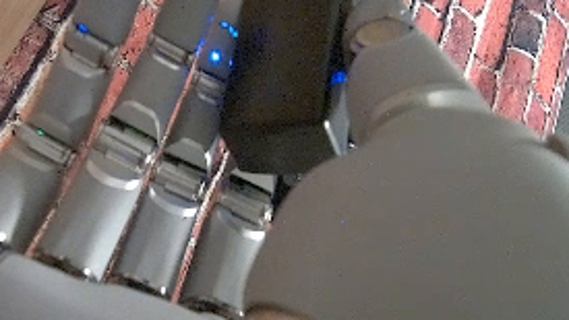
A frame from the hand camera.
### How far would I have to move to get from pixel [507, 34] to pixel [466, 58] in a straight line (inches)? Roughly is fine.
4 inches

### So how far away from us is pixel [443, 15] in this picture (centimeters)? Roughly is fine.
89 centimeters

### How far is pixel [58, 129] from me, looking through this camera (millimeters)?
97 millimeters

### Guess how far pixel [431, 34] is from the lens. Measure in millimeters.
867 millimeters

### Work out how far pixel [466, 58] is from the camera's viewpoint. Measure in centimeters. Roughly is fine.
89 centimeters

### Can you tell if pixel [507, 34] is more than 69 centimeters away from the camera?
yep

